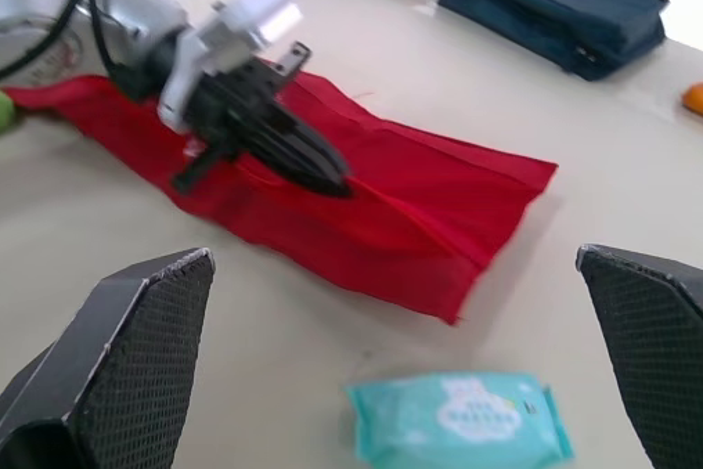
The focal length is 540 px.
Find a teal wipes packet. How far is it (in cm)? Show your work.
Pixel: (440, 424)
Endpoints: (356, 425), (562, 425)
Apparent size = 562 − 356 = 206 px
Physical size ≈ 9.5 cm
Distance from the camera = focal length × physical size ÷ apparent size = 540 × 9.5 ÷ 206 = 24.9 cm
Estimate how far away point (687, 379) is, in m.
0.071
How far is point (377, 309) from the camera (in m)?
0.306
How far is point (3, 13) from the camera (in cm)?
28.6
